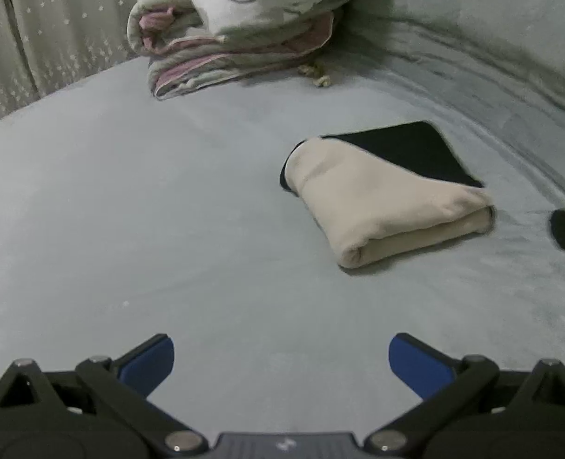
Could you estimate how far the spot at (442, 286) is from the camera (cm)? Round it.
31 centimeters
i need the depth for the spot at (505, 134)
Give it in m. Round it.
0.45 meters
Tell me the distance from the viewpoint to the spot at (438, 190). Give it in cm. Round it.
33 centimeters
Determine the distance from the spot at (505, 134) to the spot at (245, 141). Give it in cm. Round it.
41 centimeters
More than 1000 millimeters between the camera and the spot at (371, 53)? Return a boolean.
False
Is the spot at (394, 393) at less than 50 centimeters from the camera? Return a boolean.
True
